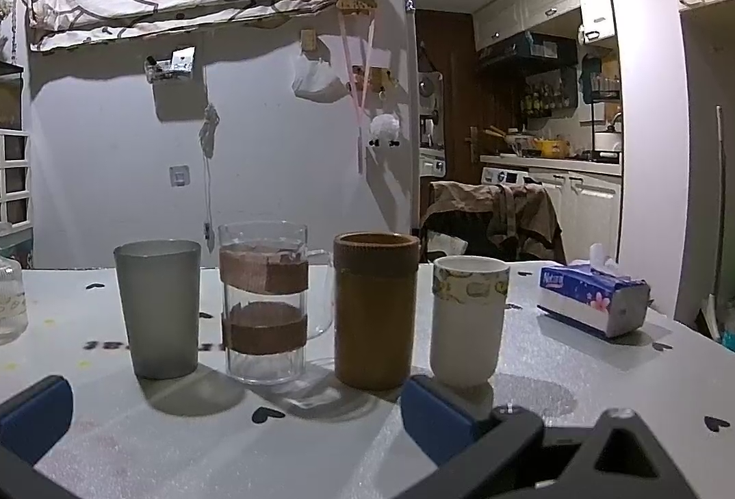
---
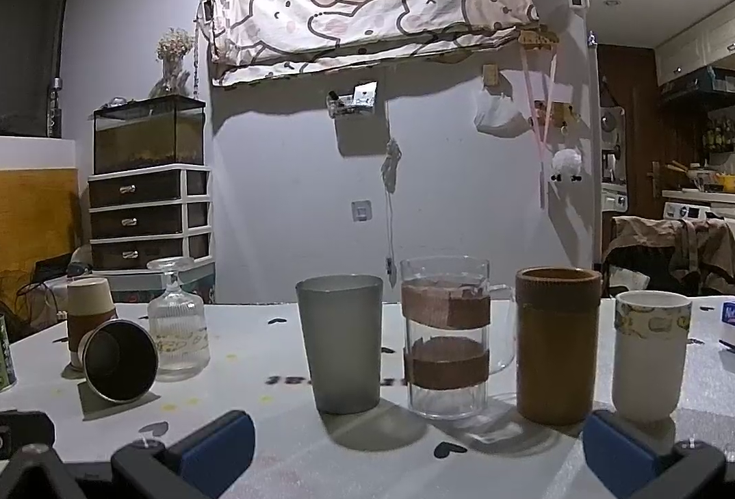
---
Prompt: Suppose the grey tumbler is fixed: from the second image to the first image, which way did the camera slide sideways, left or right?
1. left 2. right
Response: 2

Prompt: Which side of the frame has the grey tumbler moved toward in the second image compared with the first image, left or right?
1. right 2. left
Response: 1

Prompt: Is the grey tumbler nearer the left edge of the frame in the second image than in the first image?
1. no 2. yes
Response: 1

